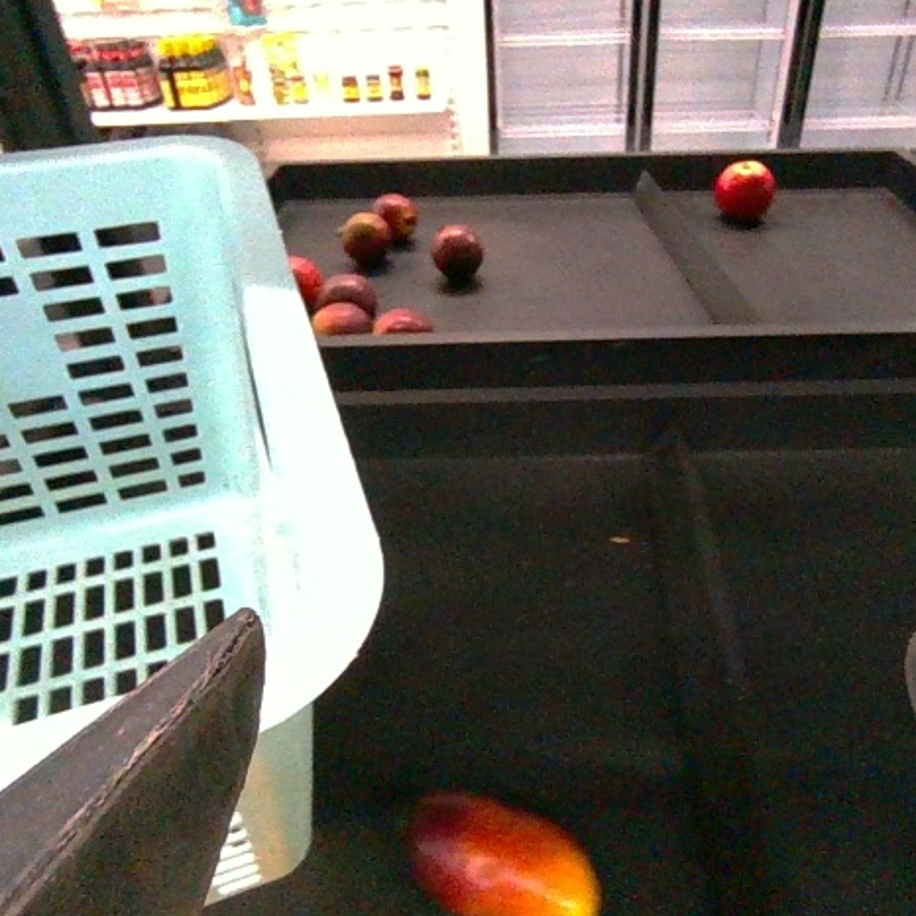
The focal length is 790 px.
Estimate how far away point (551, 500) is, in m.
0.718
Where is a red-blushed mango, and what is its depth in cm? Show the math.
Pixel: (504, 863)
Opposite edges: (406, 836), (600, 897)
Span in pixels = sqrt((600 - 406)^2 + (897 - 836)^2) = 203 px
Real span: about 11.2 cm
Distance = focal length * real span / span in pixels = 790 * 11.2 / 203 = 43.6 cm
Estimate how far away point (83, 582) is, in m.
0.388
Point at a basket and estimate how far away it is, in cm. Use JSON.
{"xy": [130, 480], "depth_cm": 40.8}
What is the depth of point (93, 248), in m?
0.326
